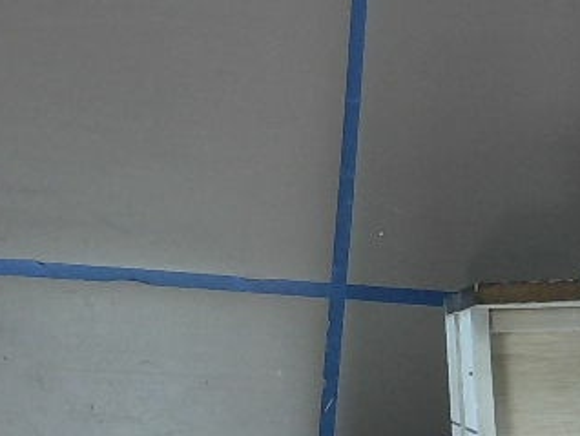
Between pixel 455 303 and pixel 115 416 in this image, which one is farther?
pixel 115 416

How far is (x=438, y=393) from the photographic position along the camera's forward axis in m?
0.535

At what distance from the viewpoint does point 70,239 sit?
1.770 ft

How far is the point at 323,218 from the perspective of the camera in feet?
1.770

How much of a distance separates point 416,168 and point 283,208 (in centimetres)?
8.8

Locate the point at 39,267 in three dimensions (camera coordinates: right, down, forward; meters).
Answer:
(-0.158, 0.031, 0.539)

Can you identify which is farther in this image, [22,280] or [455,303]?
[22,280]

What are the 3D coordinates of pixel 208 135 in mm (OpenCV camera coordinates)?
(-51, -52, 541)

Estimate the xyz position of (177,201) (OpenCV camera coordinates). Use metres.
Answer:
(-0.071, -0.010, 0.540)

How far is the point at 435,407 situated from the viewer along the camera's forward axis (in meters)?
0.535

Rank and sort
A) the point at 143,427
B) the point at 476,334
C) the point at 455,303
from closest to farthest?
the point at 476,334
the point at 455,303
the point at 143,427

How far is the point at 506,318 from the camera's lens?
41.8cm

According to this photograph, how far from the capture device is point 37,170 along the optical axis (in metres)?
0.541

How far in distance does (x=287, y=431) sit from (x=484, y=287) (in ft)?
0.695

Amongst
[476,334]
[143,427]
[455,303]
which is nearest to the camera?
[476,334]

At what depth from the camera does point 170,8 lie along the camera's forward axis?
544mm

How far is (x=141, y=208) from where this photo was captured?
540 mm

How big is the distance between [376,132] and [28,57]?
22.4 cm

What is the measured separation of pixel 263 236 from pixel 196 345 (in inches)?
3.20

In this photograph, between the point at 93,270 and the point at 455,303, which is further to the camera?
the point at 93,270

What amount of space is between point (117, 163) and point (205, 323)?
115 mm

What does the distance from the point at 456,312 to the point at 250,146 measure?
0.185 meters

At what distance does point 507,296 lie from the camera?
36.6 centimetres
